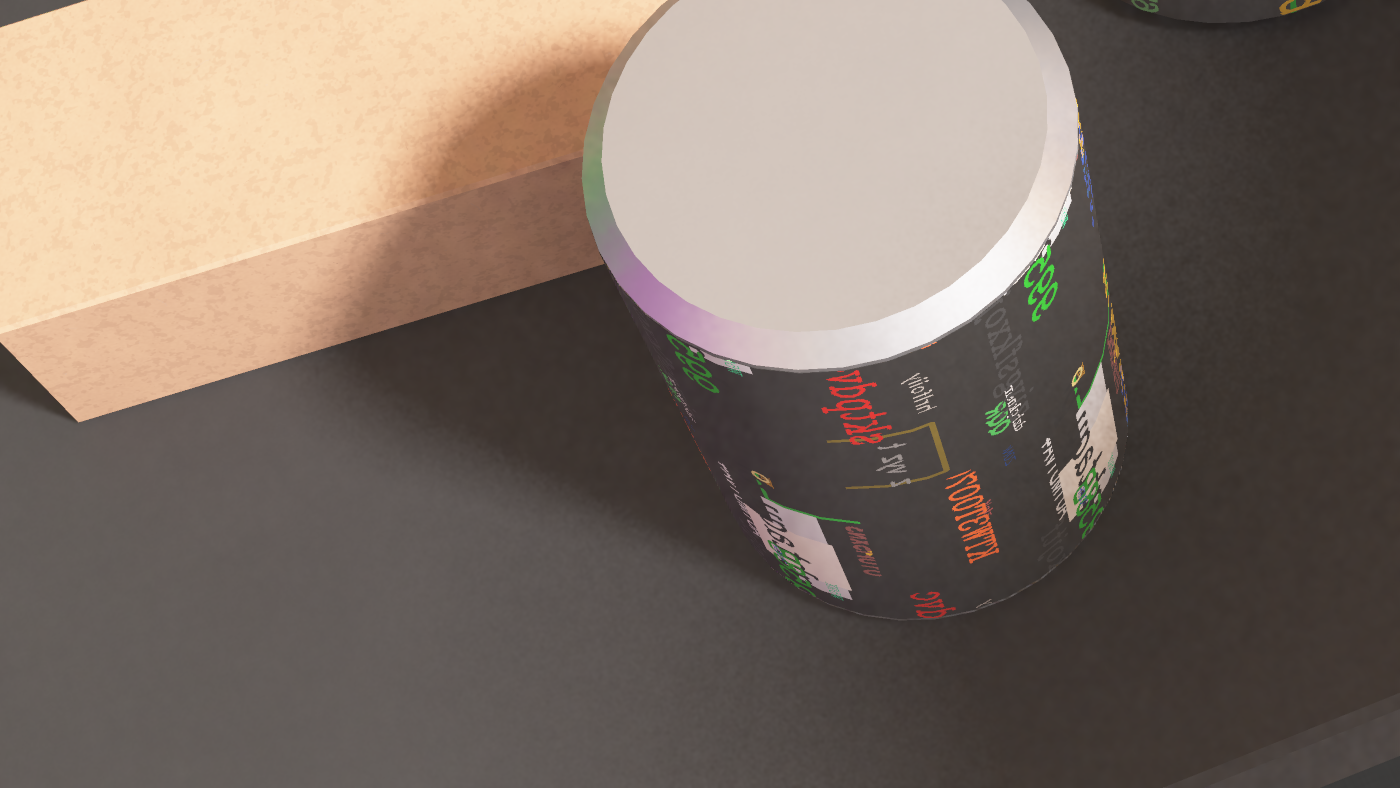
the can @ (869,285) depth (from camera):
40.0 centimeters
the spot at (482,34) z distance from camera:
51.8 centimeters
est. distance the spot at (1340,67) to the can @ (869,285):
16.2 centimeters
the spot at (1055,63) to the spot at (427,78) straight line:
14.6 centimeters
